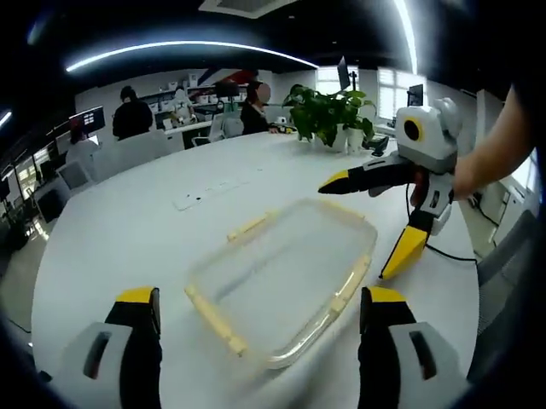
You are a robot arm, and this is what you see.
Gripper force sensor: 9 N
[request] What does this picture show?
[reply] A wide-angle view of an office where a clear container with pale yellow clips sits on a white table, with gripper fingers in the foreground and a hand holding another gripper at the right.
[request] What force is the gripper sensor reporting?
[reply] 9 N
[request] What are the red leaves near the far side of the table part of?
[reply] The leaves are green, on a leafy plant.
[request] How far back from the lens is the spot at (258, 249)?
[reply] 249 mm
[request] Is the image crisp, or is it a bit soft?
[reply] A bit soft, with dark corners.
